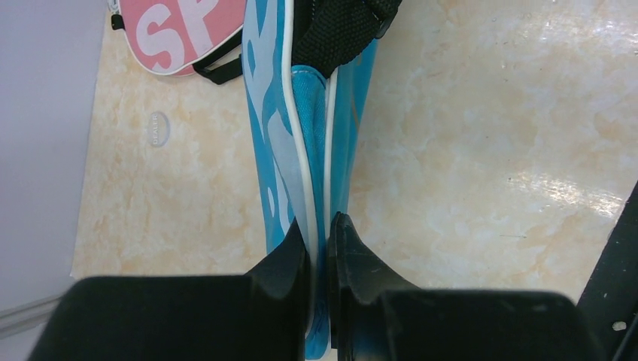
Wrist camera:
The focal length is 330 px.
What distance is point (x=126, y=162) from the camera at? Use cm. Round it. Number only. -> 51
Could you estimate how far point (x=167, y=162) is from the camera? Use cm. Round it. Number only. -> 47
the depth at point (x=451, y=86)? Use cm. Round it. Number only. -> 29
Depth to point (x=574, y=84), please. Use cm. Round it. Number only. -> 25
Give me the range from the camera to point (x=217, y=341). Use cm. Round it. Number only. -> 3
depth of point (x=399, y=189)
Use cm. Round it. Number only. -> 32
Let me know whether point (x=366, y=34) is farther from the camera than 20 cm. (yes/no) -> No
